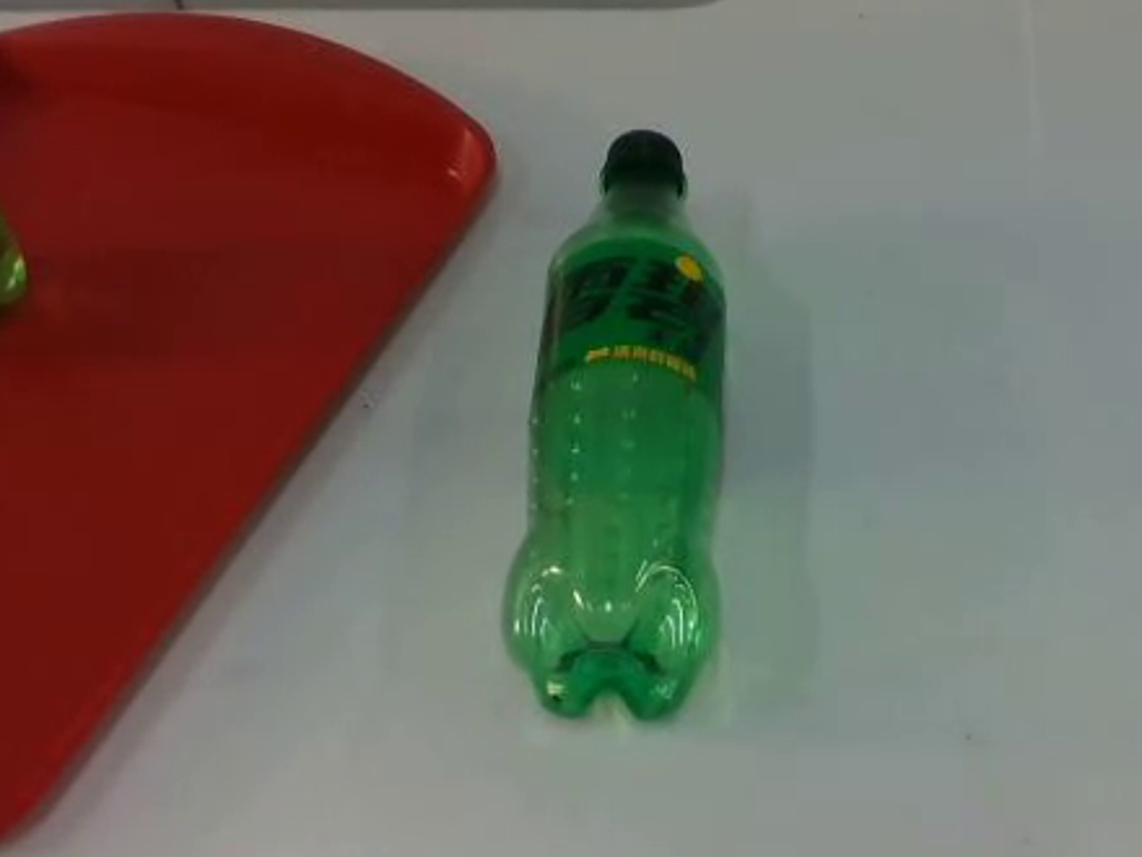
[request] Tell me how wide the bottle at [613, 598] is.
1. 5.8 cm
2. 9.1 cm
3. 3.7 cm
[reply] 1
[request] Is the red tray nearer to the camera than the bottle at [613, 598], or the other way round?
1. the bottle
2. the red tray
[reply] 1
